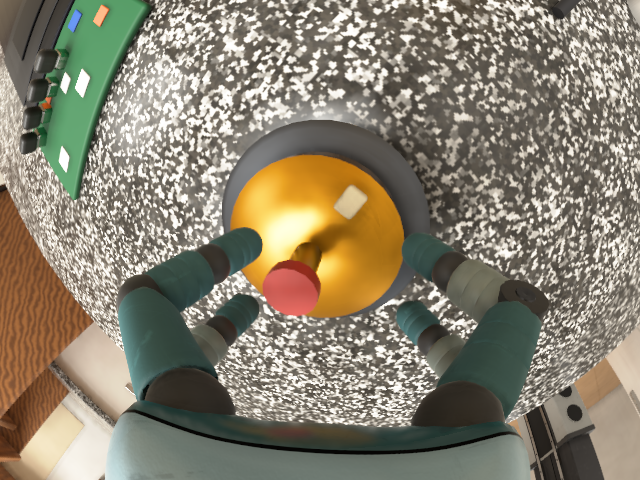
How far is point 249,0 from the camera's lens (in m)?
0.141

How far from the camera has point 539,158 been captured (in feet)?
0.492

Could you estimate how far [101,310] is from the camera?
0.345 meters

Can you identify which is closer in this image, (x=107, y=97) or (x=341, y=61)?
(x=341, y=61)

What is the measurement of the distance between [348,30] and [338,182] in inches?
4.54

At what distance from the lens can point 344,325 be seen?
0.244 m

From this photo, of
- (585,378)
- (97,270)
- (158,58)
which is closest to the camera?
(158,58)

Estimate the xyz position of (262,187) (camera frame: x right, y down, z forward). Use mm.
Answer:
(-32, -30, 146)

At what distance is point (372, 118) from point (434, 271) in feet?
0.403

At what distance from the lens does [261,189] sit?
147 millimetres

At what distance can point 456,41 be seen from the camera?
0.432ft

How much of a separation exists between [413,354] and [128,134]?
36.7 cm

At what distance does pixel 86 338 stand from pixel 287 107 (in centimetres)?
210.2

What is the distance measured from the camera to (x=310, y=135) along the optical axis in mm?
153

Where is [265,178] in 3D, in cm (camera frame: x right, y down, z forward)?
(-3.1, -3.5, 14.5)

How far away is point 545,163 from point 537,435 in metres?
0.794

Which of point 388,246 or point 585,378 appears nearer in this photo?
point 388,246

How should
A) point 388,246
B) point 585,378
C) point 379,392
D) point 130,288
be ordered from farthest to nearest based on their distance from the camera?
point 585,378, point 379,392, point 388,246, point 130,288

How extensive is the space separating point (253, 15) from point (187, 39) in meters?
0.062

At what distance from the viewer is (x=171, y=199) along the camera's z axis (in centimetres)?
22.4

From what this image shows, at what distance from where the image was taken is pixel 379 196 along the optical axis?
0.455 ft

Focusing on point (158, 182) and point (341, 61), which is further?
point (158, 182)

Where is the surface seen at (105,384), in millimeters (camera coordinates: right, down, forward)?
(-1429, 963, 1179)
